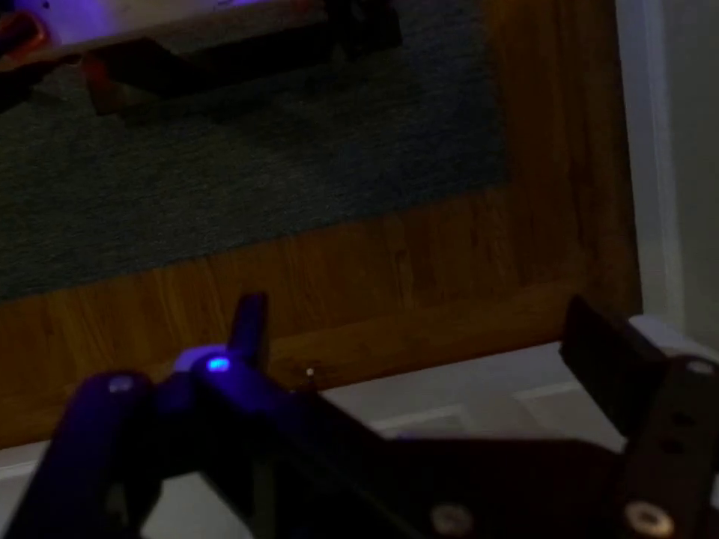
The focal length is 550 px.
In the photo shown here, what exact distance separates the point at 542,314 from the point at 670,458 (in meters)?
1.406

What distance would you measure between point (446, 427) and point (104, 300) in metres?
0.858

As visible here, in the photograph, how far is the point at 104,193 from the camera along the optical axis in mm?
1250

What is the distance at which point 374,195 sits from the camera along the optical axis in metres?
1.319

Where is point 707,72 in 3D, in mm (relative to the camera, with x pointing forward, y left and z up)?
(1101, -658, 375)

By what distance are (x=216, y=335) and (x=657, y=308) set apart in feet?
3.574

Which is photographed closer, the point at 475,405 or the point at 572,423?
the point at 572,423

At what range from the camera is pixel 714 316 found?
1.248m

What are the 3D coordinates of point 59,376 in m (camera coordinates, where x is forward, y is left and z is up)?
(1.344, 0.763, -0.272)

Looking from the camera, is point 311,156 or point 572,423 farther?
point 311,156

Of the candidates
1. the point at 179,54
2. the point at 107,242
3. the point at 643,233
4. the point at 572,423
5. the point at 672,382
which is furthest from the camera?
the point at 643,233

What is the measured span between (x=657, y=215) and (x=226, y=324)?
105.5cm

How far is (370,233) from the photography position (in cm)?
134.0

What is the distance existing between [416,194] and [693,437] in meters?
1.255

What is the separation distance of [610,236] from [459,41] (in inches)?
23.64

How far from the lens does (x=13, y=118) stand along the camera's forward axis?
119.2 cm

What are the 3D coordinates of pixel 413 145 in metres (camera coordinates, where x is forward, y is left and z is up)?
(1.300, -0.123, 0.290)

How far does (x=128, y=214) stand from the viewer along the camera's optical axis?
4.156ft

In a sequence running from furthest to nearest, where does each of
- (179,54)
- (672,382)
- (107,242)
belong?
(107,242) → (179,54) → (672,382)

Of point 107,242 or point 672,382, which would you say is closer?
point 672,382

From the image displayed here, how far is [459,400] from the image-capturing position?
1237mm

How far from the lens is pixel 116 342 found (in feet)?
4.391

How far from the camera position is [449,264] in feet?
4.521
